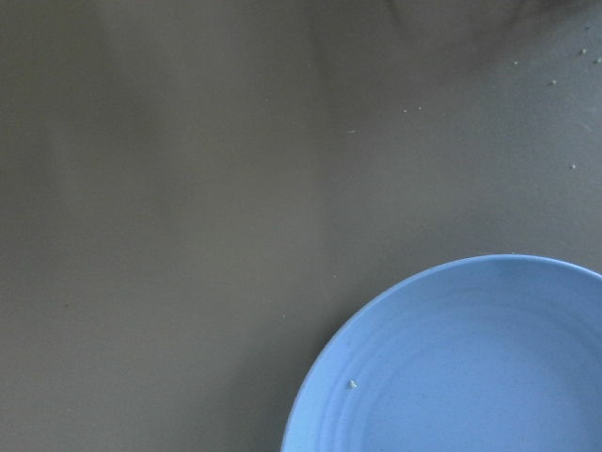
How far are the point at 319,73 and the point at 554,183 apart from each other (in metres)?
0.15

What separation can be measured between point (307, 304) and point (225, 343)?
50 mm

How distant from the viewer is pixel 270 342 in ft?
0.80

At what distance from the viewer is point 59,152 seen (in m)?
0.24

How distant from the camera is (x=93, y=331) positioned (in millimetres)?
240

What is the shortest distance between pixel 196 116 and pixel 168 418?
16.8 cm

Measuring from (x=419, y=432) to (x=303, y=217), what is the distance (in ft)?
0.45

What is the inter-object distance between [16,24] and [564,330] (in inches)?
13.65

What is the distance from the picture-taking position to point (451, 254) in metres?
0.25

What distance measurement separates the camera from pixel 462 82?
250 mm

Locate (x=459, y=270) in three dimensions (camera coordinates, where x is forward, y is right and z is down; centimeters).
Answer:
(22.7, 8.2, 2.2)

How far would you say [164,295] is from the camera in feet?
0.79

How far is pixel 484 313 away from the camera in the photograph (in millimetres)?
242

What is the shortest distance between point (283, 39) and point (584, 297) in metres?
0.21

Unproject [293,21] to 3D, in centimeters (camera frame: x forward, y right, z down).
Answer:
(24.6, -0.4, -11.6)

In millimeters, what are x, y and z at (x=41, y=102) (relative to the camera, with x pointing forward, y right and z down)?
(239, -142, -69)

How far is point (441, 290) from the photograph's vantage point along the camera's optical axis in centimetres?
23.3

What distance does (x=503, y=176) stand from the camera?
0.25 metres
